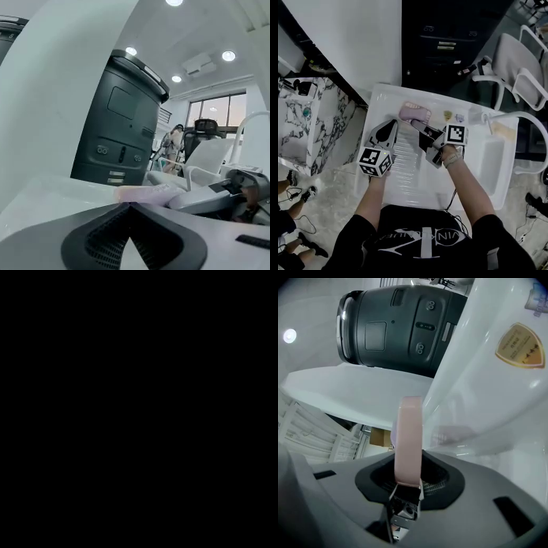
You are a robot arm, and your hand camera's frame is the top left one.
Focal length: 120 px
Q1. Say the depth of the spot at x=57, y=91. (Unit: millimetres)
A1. 194 millimetres

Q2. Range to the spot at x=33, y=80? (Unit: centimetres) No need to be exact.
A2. 17 centimetres

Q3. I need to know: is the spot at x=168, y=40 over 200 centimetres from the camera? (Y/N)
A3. Y

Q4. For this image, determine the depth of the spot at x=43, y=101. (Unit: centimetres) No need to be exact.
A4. 18 centimetres

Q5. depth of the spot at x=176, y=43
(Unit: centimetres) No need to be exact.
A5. 390 centimetres

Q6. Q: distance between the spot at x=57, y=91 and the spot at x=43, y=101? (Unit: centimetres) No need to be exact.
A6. 3 centimetres

